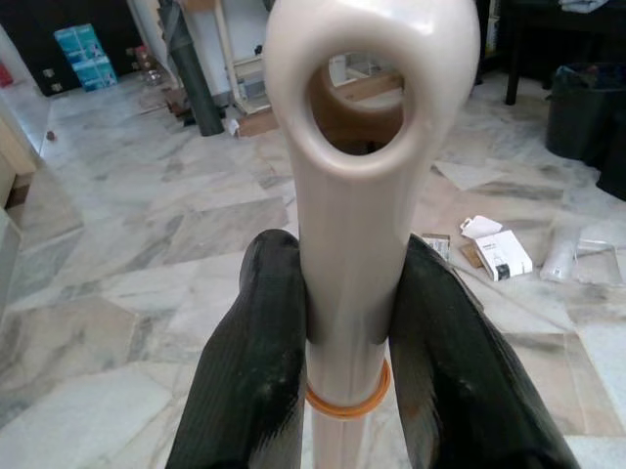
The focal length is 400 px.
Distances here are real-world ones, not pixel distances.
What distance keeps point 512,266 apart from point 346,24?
112.6 centimetres

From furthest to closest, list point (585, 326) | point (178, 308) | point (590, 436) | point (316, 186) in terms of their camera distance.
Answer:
1. point (178, 308)
2. point (585, 326)
3. point (590, 436)
4. point (316, 186)

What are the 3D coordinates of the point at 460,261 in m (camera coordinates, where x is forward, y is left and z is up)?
(1.145, -0.413, -0.082)

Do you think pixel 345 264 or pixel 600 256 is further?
pixel 600 256

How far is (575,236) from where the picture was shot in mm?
1133

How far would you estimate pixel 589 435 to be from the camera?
0.771 metres

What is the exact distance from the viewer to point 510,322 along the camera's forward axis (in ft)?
3.173

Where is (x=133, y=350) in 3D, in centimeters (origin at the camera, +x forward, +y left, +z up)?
(110.0, 49.9, -32.4)

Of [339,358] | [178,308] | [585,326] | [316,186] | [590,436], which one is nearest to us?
[316,186]

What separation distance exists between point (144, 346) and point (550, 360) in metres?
1.016

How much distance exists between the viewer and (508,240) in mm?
1107

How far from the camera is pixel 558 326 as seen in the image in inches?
36.97

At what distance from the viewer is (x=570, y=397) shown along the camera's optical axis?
2.703ft

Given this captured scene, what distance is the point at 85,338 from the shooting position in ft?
3.817

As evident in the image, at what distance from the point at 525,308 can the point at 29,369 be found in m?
1.330

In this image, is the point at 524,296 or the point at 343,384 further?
the point at 524,296

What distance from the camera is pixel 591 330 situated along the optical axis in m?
0.921

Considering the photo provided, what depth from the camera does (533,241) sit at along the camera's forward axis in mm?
1160

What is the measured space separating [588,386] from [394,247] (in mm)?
993

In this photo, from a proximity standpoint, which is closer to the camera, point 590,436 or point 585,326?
point 590,436

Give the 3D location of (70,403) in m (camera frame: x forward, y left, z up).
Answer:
(1.006, 0.613, -0.429)
